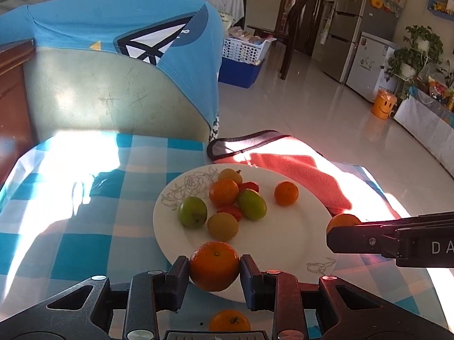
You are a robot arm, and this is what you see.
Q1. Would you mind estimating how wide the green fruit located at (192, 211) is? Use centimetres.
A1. Looks like 3cm.

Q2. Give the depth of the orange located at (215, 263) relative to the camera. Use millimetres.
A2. Close to 133mm.

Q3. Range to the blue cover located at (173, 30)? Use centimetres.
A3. I'd say 29cm.

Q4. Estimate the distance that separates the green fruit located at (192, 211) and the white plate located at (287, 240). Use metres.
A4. approx 0.11m

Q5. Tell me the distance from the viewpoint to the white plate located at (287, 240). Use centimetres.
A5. Around 27cm.

